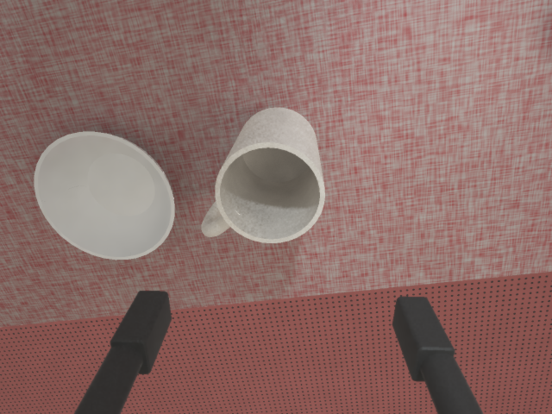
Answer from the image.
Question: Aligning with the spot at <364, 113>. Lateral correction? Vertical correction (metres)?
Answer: 0.063 meters to the right, 0.024 meters up

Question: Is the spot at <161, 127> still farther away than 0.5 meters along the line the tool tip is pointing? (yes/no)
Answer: No

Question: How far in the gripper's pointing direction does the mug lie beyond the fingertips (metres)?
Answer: 0.203 meters

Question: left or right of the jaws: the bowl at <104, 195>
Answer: Left

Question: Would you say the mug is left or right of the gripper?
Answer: Left

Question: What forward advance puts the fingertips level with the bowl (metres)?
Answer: 0.207 meters

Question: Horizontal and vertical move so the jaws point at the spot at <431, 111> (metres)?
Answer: 0.114 meters to the right, 0.026 meters up

